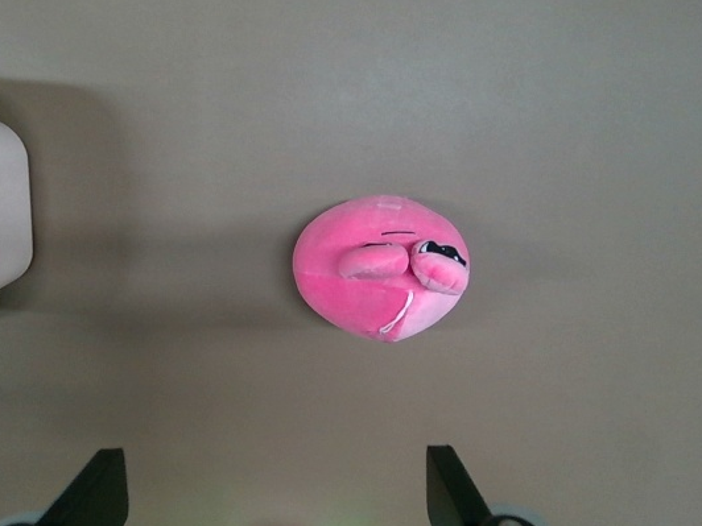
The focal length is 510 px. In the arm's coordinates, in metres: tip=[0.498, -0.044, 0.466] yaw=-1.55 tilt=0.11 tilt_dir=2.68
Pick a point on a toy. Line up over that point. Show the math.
Toy: pixel (382, 266)
Going straight down, the gripper lands at: (314, 252)
Gap right in the picture: about 0.060 m
Gap up in the picture: about 0.004 m
Picture right, in the arm's axes = (cos(yaw), sin(yaw)) = (cos(-1.55), sin(-1.55)) = (0.021, -1.000)
Picture up, in the arm's axes = (-sin(yaw), cos(yaw)) = (1.000, 0.021)
Move = gap right * picture right + gap up * picture up = 0.060 * (0.021, -1.000) + 0.004 * (1.000, 0.021) = (0.005, -0.060) m
New position = tip + move = (0.498, -0.044) + (0.005, -0.060) = (0.503, -0.104) m
Length of the move = sqrt(0.005^2 + (-0.060)^2) = 0.060 m
Lined up before the move (within 0.02 m)? 0.060 >= 0.02, so no
